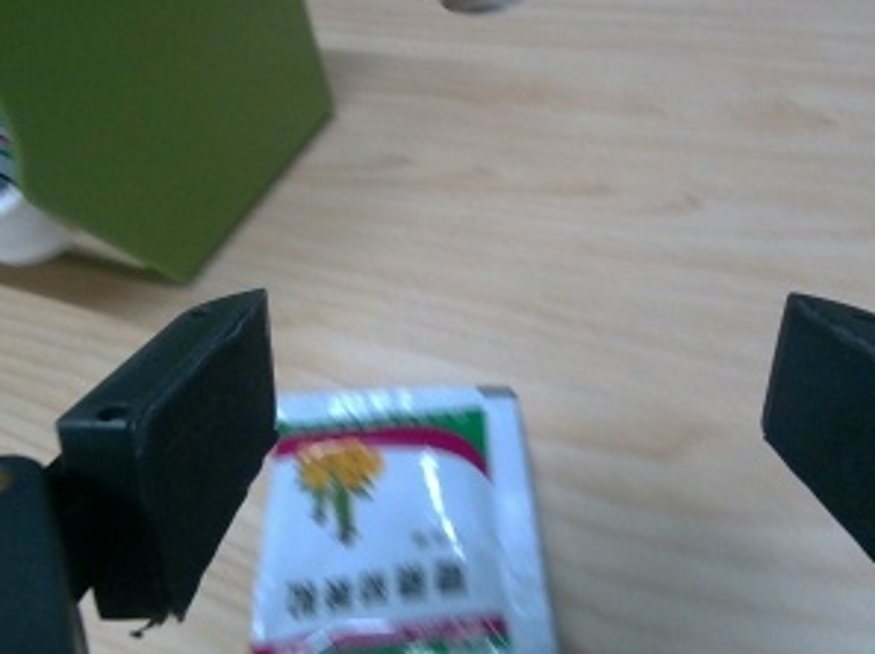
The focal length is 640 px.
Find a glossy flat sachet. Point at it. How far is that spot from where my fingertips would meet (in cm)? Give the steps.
Where the fingertips would meet: pixel (506, 337), depth ≈ 11.2 cm
Glossy flat sachet: pixel (402, 528), depth ≈ 15.6 cm
Forward = object depth - fingertip depth = 15.6 - 11.2 = 4.4 cm
Right of the fingertips ≈ -2.2 cm
Down from the fingertips ≈ 4.9 cm
Distance = sqrt(forward^2 + right^2 + down^2) = sqrt(4.4^2 + (-2.2)^2 + 4.9^2) = 6.9 cm
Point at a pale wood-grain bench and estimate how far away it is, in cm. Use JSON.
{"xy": [717, 213], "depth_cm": 23.1}
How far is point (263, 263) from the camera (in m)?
0.241
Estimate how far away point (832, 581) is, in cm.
14.5
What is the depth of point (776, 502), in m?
0.159
